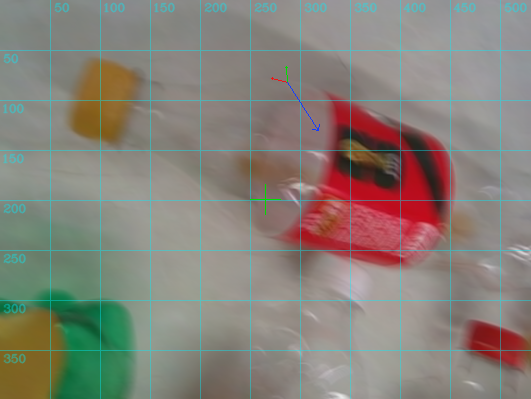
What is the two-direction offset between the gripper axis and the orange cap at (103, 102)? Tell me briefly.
Shift it 0.067 m left and 0.018 m up.

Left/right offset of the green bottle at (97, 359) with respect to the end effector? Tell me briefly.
0.064 m left.

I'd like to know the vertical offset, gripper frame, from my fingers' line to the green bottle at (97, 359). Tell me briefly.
0.052 m down relative to the gripper axis.

